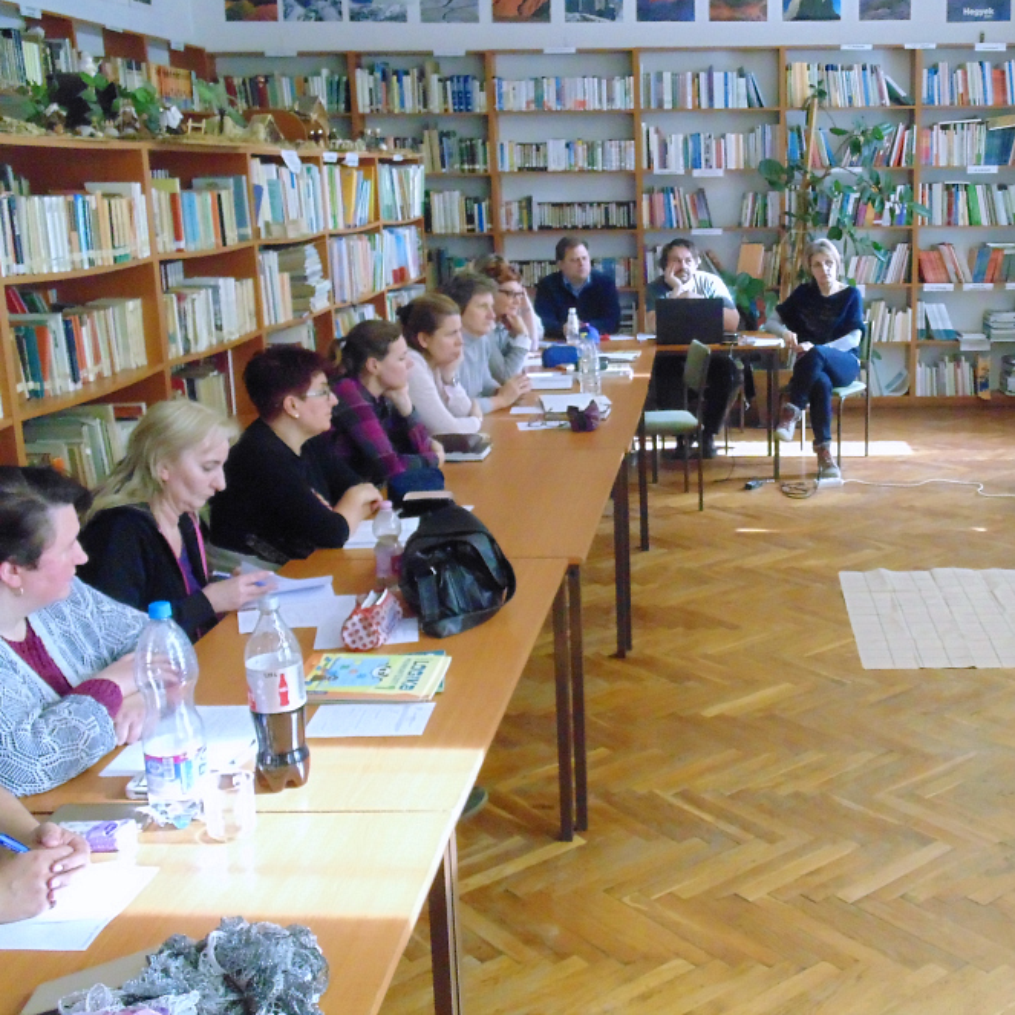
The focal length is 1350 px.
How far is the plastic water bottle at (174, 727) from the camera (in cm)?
196.5
